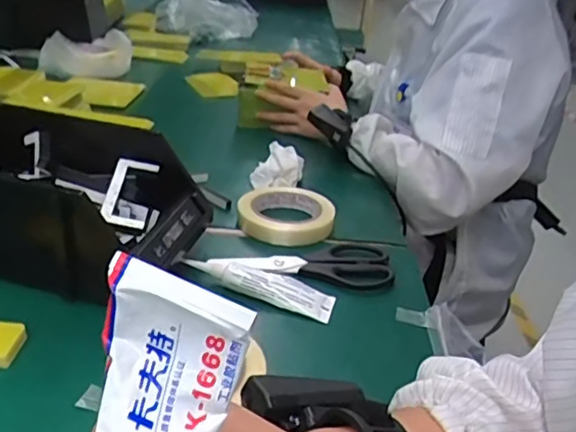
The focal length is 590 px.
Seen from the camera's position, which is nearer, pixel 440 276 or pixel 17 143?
pixel 17 143

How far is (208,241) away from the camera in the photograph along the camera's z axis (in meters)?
0.651

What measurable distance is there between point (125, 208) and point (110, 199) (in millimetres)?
16

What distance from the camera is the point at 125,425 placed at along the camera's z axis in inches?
7.46

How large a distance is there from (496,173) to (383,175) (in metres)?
0.148

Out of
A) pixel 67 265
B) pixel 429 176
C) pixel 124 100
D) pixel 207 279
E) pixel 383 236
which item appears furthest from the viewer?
pixel 124 100

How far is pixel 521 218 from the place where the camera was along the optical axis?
987mm

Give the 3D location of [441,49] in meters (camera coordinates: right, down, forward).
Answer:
(0.253, -0.275, 0.977)

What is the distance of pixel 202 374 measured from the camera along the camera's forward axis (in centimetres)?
19.4

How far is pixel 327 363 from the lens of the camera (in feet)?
1.780

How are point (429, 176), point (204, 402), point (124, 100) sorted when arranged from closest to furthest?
point (204, 402) → point (429, 176) → point (124, 100)

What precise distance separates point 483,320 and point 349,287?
0.511 meters

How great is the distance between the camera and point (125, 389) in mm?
192

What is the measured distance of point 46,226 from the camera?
1.642 ft

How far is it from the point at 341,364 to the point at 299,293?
77 mm

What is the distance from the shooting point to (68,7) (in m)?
1.177

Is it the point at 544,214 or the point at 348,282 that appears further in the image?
the point at 544,214

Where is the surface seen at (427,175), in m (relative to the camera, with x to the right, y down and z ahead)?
(0.181, -0.053, 0.772)

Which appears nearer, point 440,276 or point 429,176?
point 429,176

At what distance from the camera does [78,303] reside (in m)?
0.543

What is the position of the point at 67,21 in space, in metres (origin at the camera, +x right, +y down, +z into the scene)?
(-0.451, -0.399, 1.209)

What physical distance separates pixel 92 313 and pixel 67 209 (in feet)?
0.350

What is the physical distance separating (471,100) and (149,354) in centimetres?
69.6
